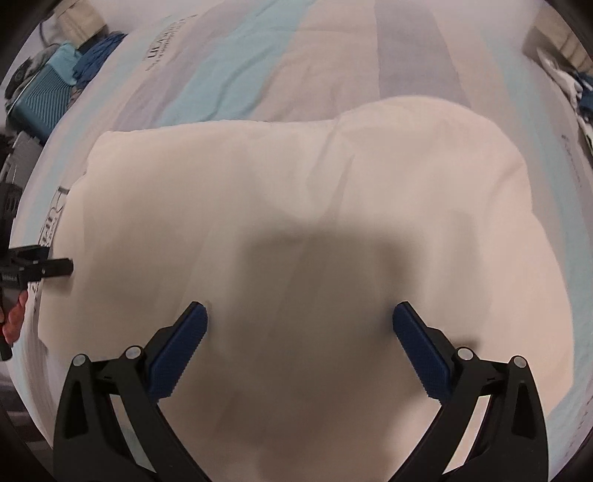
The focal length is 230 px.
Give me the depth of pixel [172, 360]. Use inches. ~3.0 in
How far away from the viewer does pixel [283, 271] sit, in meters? ~0.130 m
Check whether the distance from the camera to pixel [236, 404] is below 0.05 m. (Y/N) N
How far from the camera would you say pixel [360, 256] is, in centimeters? ~12.8 cm
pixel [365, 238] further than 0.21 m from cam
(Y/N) N
